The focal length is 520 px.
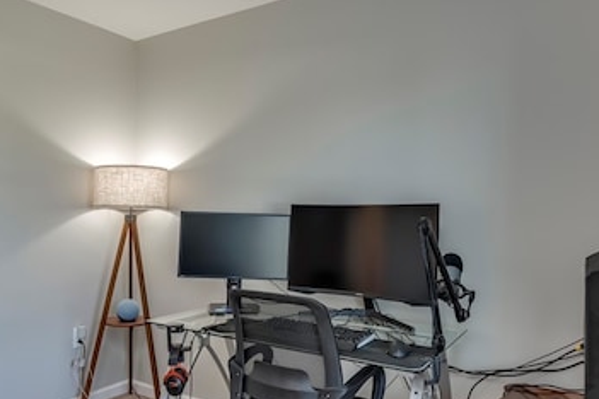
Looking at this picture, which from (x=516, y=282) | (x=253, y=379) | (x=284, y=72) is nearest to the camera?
(x=253, y=379)

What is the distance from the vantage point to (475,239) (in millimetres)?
2405

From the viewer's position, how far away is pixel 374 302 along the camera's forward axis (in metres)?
2.58

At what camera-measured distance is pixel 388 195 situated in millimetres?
2619

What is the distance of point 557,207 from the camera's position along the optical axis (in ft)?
7.42

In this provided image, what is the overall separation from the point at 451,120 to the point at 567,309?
3.05ft

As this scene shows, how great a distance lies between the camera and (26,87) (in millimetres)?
2839

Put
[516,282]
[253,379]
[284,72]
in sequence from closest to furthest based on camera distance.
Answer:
[253,379], [516,282], [284,72]

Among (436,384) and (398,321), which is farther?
(398,321)

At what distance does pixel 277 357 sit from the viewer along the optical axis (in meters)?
1.86

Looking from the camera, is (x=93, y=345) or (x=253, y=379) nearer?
(x=253, y=379)

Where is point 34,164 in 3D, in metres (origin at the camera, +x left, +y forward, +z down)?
(1.55, 2.87, -0.21)

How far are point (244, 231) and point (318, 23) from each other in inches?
46.5

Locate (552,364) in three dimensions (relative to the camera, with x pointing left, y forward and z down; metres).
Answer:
(-1.01, 2.22, 0.67)

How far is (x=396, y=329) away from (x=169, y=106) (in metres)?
2.06

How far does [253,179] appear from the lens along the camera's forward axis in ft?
9.98

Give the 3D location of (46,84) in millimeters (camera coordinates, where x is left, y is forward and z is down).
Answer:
(1507, 2958, -686)

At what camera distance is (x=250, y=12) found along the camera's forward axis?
3094mm

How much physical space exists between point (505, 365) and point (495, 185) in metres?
0.78

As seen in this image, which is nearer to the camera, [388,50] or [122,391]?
[388,50]

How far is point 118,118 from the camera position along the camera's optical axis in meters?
3.41

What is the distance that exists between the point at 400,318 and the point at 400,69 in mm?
1200

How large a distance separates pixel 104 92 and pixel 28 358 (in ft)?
5.68
